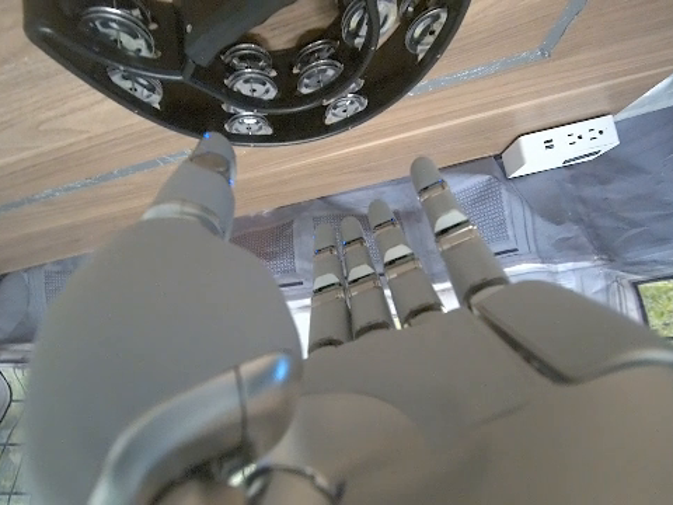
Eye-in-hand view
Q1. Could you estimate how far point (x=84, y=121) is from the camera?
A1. About 275 millimetres.

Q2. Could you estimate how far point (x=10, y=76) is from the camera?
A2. About 217 millimetres.

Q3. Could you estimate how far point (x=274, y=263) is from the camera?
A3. About 565 millimetres.

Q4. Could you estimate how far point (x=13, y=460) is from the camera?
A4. About 571 millimetres.

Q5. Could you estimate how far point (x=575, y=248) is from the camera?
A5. About 514 millimetres.

